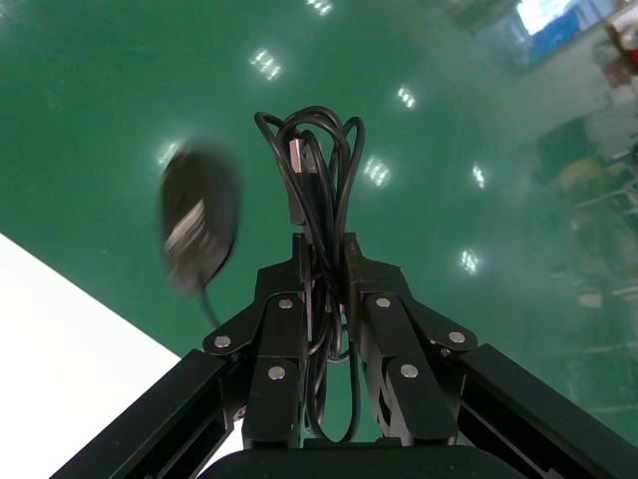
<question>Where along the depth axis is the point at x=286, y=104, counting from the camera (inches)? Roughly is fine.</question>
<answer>28 in.</answer>
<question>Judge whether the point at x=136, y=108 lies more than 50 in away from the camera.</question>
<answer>No.</answer>
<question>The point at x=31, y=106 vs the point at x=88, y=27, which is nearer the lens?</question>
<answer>The point at x=31, y=106.</answer>
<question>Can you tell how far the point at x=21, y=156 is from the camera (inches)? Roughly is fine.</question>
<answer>17 in.</answer>
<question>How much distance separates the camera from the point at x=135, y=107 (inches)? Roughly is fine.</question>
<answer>21 in.</answer>
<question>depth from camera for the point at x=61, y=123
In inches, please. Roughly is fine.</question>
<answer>18 in.</answer>
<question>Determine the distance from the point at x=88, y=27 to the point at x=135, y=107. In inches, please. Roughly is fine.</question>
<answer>4 in.</answer>
